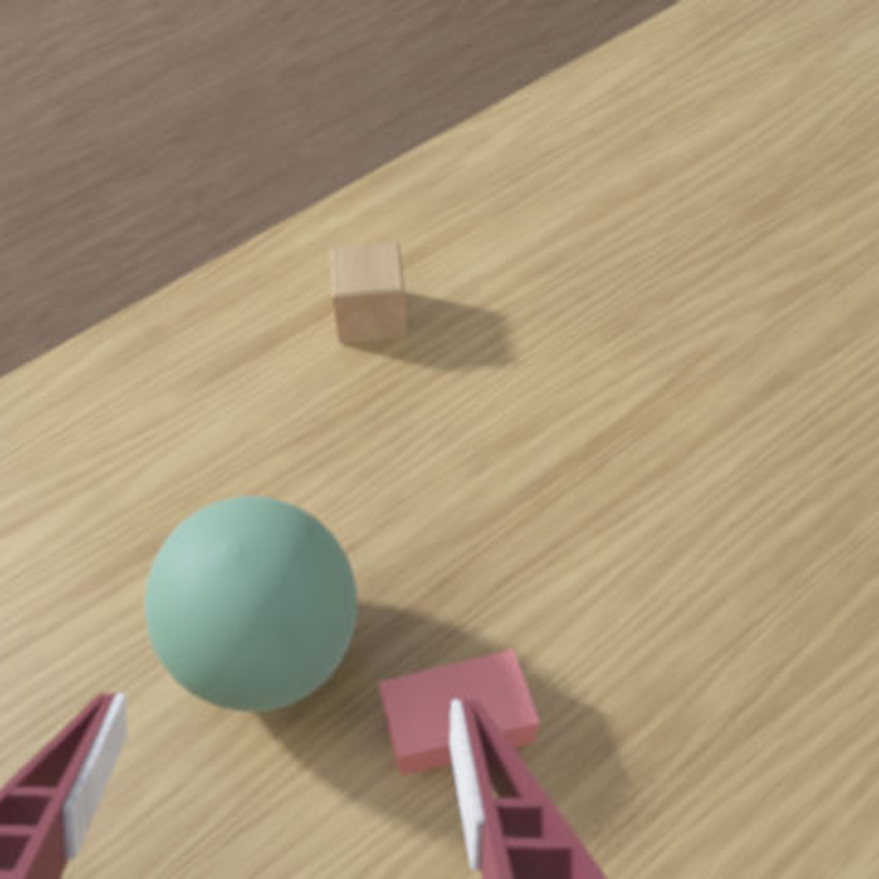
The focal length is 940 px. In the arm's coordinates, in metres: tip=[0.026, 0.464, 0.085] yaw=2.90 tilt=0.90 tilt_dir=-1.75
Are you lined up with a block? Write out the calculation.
Block: at (431, 707)
Going straight down, the gripper lands at: (344, 869)
Error right in the image ≈ 0.023 m
Error up in the image ≈ 0.036 m
Image right, in the arm's axes = (cos(yaw), sin(yaw)) = (cos(2.90), sin(2.90)) = (-0.971, 0.239)
Image up, in the arm's axes = (-sin(yaw), cos(yaw)) = (-0.239, -0.971)
Move = error right × image right + error up × image up = 0.023 × (-0.971, 0.239) + 0.036 × (-0.239, -0.971) = (-0.031, -0.029) m
Target = tip + move = (0.026, 0.464) + (-0.031, -0.029) = (-0.005, 0.435) m
Distance to move = √((-0.031)² + (-0.029)²) = 0.042 m
Lined up (within 0.02 m)? 0.042 ≥ 0.02, so no
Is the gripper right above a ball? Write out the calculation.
Ball: at (251, 603)
Going straight down, the gripper lands at: (344, 869)
Error right in the image ≈ -0.018 m
Error up in the image ≈ 0.047 m
Image right, in the arm's axes = (cos(yaw), sin(yaw)) = (cos(2.90), sin(2.90)) = (-0.971, 0.239)
Image up, in the arm's axes = (-sin(yaw), cos(yaw)) = (-0.239, -0.971)
Move = error right × image right + error up × image up = -0.018 × (-0.971, 0.239) + 0.047 × (-0.239, -0.971) = (0.006, -0.050) m
Target = tip + move = (0.026, 0.464) + (0.006, -0.050) = (0.032, 0.414) m
Distance to move = √(0.006² + (-0.050)²) = 0.050 m
Lined up (within 0.02 m)? 0.050 ≥ 0.02, so no
